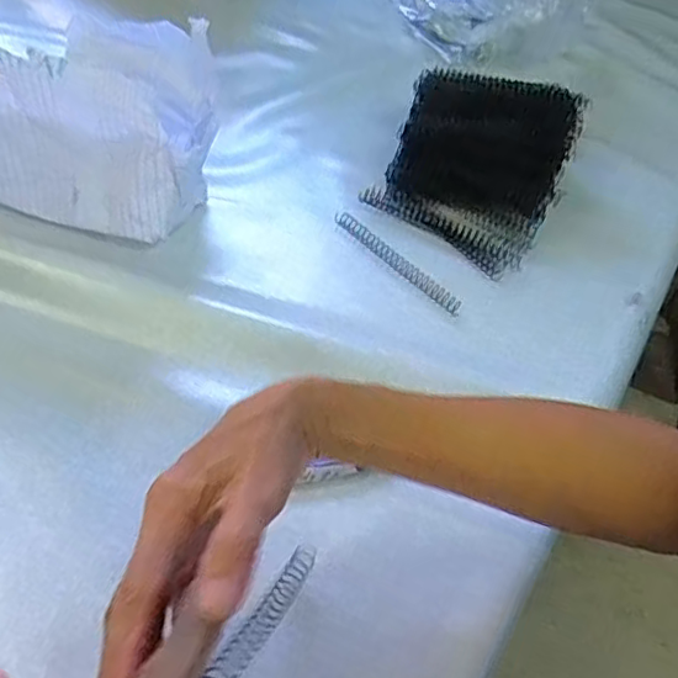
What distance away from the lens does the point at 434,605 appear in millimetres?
401

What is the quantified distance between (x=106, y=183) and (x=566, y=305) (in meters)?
0.392

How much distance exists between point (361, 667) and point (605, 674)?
1.143 m

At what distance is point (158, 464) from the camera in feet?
1.485

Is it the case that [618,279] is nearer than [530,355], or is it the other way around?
[530,355]

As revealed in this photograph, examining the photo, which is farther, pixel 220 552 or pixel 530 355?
pixel 530 355

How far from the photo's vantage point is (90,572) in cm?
40.0

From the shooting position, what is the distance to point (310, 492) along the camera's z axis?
444 millimetres

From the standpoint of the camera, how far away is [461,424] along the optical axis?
1.168ft

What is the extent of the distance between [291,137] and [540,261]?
1.020ft

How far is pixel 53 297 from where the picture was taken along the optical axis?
1.745 feet

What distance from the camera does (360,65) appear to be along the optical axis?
906 mm

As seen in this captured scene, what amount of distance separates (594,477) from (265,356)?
25.2 centimetres

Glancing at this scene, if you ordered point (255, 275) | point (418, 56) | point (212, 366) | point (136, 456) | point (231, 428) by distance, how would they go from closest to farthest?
point (231, 428) < point (136, 456) < point (212, 366) < point (255, 275) < point (418, 56)

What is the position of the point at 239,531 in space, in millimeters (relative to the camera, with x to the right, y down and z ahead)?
(-40, 77, 281)

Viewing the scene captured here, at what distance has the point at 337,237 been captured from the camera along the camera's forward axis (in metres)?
0.636

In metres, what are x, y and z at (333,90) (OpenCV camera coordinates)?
(-0.007, -0.299, 0.846)

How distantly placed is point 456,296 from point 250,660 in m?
0.324

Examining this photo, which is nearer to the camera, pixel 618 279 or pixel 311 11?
pixel 618 279

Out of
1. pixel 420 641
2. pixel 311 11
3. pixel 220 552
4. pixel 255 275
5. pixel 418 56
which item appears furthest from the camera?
pixel 311 11

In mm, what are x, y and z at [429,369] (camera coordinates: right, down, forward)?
(67, 22, 521)

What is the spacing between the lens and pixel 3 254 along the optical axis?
0.563m

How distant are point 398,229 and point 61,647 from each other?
1.429 ft
